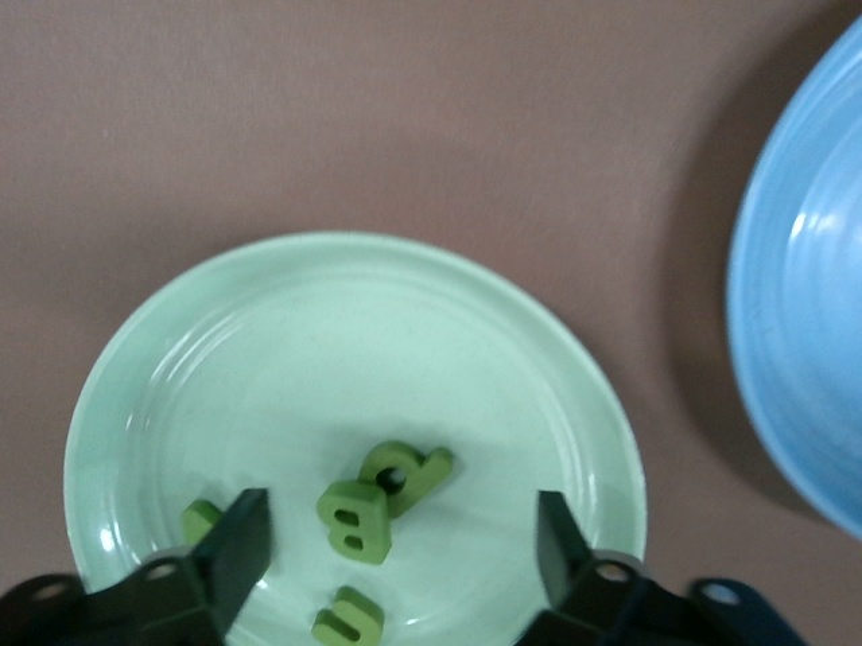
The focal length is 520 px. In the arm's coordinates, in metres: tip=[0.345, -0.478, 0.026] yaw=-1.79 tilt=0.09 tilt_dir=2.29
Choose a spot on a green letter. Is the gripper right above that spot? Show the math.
Green letter: at (352, 508)
Where the gripper would land: (410, 488)
Gap right in the picture ≈ -0.020 m
Gap up in the picture ≈ -0.003 m
Picture right, in the arm's axes = (cos(yaw), sin(yaw)) = (cos(-1.79), sin(-1.79)) = (-0.217, -0.976)
Picture up, in the arm's axes = (-sin(yaw), cos(yaw)) = (0.976, -0.217)
Move = gap right × picture right + gap up × picture up = -0.020 × (-0.217, -0.976) + (-0.003) × (0.976, -0.217) = (0.001, 0.020) m
New position = tip + move = (0.345, -0.478) + (0.001, 0.020) = (0.346, -0.458) m
Distance to move = √(0.001² + 0.020²) = 0.02002 m
Lined up (within 0.02 m)? 0.02002 ≥ 0.02, so no
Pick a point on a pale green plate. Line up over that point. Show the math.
Pale green plate: at (301, 350)
Where the gripper would land: (410, 488)
Gap right in the picture ≈ -0.039 m
Gap up in the picture ≈ 0.051 m
Picture right, in the arm's axes = (cos(yaw), sin(yaw)) = (cos(-1.79), sin(-1.79)) = (-0.217, -0.976)
Picture up, in the arm's axes = (-sin(yaw), cos(yaw)) = (0.976, -0.217)
Move = gap right × picture right + gap up × picture up = -0.039 × (-0.217, -0.976) + 0.051 × (0.976, -0.217) = (0.058, 0.027) m
New position = tip + move = (0.345, -0.478) + (0.058, 0.027) = (0.403, -0.451) m
Distance to move = √(0.058² + 0.027²) = 0.064 m
Lined up before the move (within 0.02 m)? 0.064 ≥ 0.02, so no
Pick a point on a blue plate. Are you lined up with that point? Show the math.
Blue plate: at (795, 288)
Where the gripper would land: (410, 488)
Gap right in the picture ≈ 0.130 m
Gap up in the picture ≈ 0.071 m
Picture right, in the arm's axes = (cos(yaw), sin(yaw)) = (cos(-1.79), sin(-1.79)) = (-0.217, -0.976)
Picture up, in the arm's axes = (-sin(yaw), cos(yaw)) = (0.976, -0.217)
Move = gap right × picture right + gap up × picture up = 0.130 × (-0.217, -0.976) + 0.071 × (0.976, -0.217) = (0.041, -0.142) m
New position = tip + move = (0.345, -0.478) + (0.041, -0.142) = (0.386, -0.620) m
Distance to move = √(0.041² + (-0.142)²) = 0.148 m
Lined up (within 0.02 m)? 0.148 ≥ 0.02, so no
